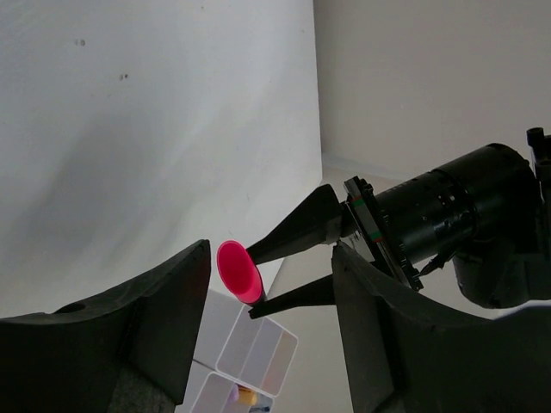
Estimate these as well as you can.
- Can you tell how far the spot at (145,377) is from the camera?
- Looks like 80 mm.
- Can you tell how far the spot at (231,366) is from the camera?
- Looks like 470 mm.
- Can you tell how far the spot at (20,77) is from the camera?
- Looks like 203 mm.
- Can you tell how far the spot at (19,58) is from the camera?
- Looks like 200 mm.
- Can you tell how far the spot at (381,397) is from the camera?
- Looks like 73 mm.
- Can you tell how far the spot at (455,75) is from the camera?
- Looks like 612 mm.
